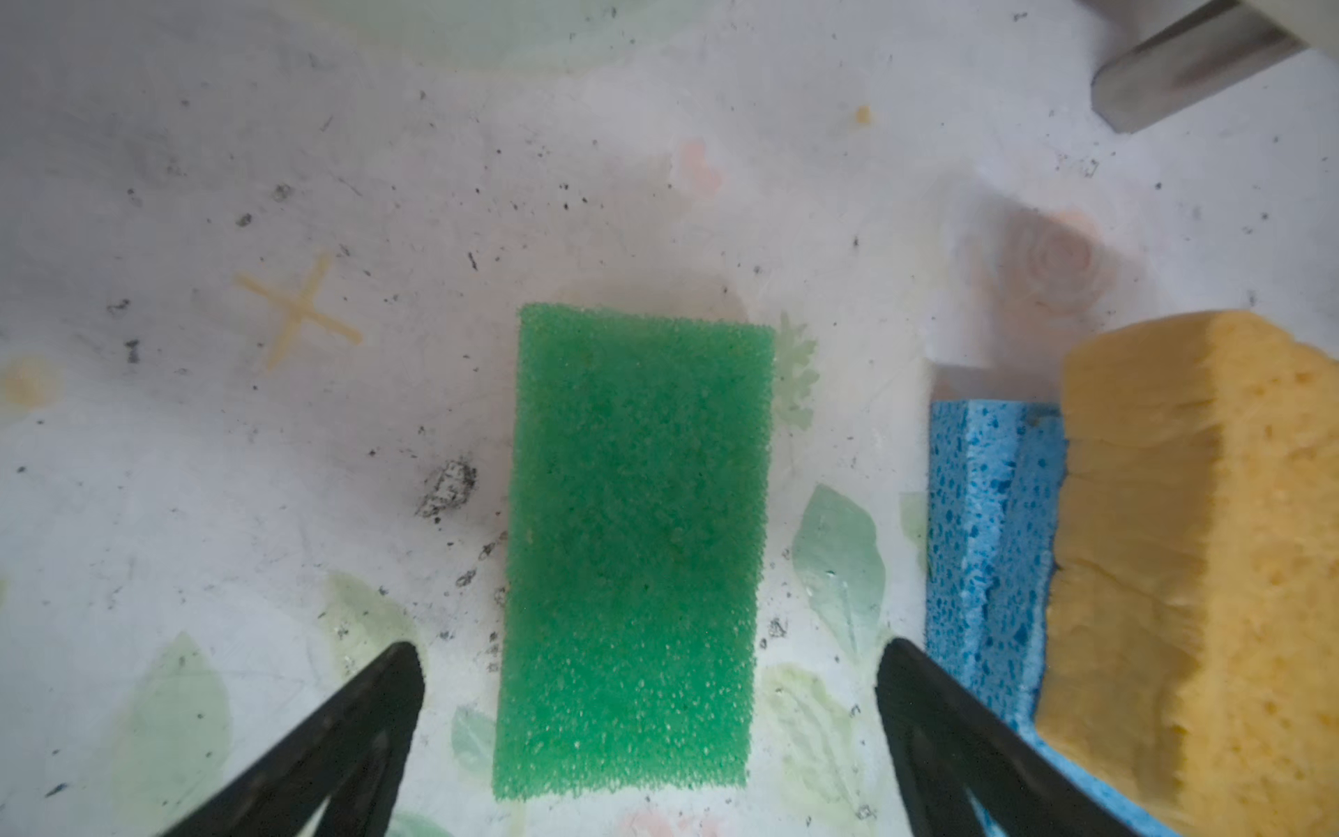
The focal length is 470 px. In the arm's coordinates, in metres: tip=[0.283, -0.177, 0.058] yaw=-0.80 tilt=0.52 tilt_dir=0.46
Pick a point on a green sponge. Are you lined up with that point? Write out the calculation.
Green sponge: at (631, 552)
Going straight down, the gripper lands at: (635, 634)
Gap right in the picture ≈ -0.002 m
Gap up in the picture ≈ 0.018 m
Picture right, in the arm's axes = (cos(yaw), sin(yaw)) = (cos(-0.80), sin(-0.80)) = (0.697, -0.717)
Picture up, in the arm's axes = (-sin(yaw), cos(yaw)) = (0.717, 0.697)
Move = gap right × picture right + gap up × picture up = -0.002 × (0.697, -0.717) + 0.018 × (0.717, 0.697) = (0.012, 0.014) m
Target = tip + move = (0.283, -0.177) + (0.012, 0.014) = (0.295, -0.163) m
Length of the move = √(0.012² + 0.014²) = 0.018 m
Lined up (within 0.02 m)? 0.018 < 0.02, so yes
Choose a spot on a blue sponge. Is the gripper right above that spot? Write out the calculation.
Blue sponge: at (985, 536)
Going straight down, the gripper lands at: (635, 634)
Gap right in the picture ≈ 0.110 m
Gap up in the picture ≈ 0.014 m
Picture right, in the arm's axes = (cos(yaw), sin(yaw)) = (cos(-0.80), sin(-0.80)) = (0.697, -0.717)
Picture up, in the arm's axes = (-sin(yaw), cos(yaw)) = (0.717, 0.697)
Move = gap right × picture right + gap up × picture up = 0.110 × (0.697, -0.717) + 0.014 × (0.717, 0.697) = (0.087, -0.069) m
Target = tip + move = (0.283, -0.177) + (0.087, -0.069) = (0.370, -0.246) m
Length of the move = √(0.087² + (-0.069)²) = 0.111 m
Lined up (within 0.02 m)? 0.111 ≥ 0.02, so no
